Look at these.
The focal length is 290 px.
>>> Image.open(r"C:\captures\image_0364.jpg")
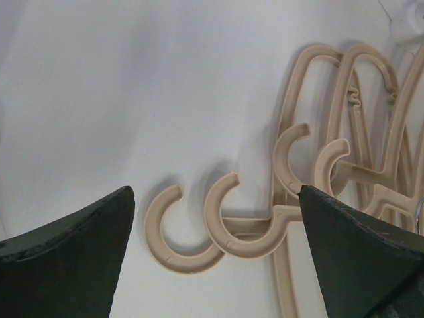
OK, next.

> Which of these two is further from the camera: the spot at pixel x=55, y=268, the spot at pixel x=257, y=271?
spot at pixel x=257, y=271
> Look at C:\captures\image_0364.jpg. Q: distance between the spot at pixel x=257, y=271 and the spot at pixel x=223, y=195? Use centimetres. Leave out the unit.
7.4
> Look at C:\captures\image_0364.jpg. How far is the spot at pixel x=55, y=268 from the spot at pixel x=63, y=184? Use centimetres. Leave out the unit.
19.0
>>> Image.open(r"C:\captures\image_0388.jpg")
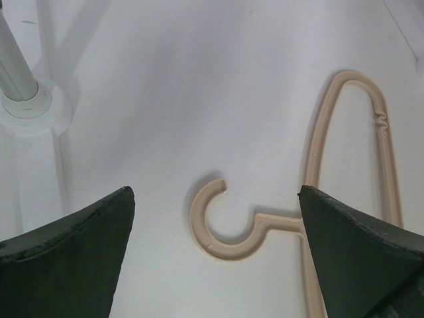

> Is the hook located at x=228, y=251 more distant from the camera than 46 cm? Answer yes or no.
No.
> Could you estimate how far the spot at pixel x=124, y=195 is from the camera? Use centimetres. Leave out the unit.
13.2
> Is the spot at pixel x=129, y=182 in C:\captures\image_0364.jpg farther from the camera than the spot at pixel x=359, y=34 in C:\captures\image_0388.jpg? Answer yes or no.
No.
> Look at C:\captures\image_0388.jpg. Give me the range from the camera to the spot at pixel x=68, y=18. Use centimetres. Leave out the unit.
30.9
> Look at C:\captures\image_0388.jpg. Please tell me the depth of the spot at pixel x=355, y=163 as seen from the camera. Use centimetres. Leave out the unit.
32.7
